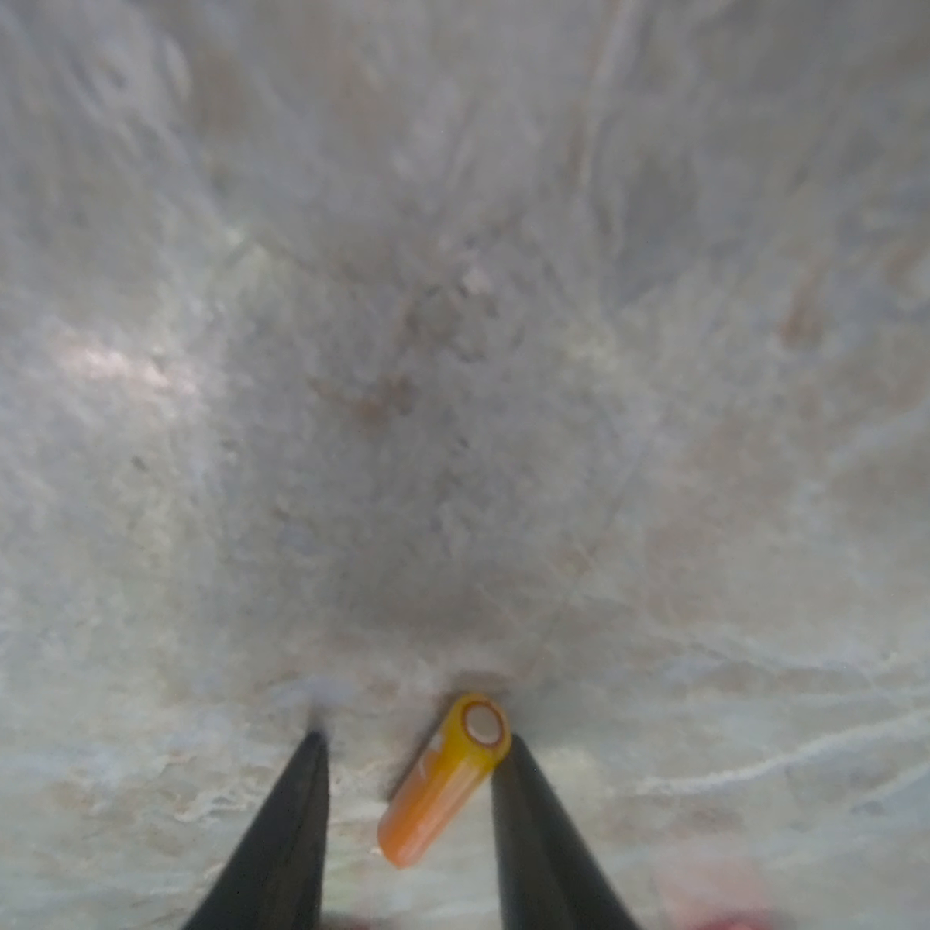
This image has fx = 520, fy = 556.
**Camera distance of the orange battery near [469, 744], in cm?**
8.4 centimeters

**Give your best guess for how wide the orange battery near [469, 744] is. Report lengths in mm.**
10 millimeters

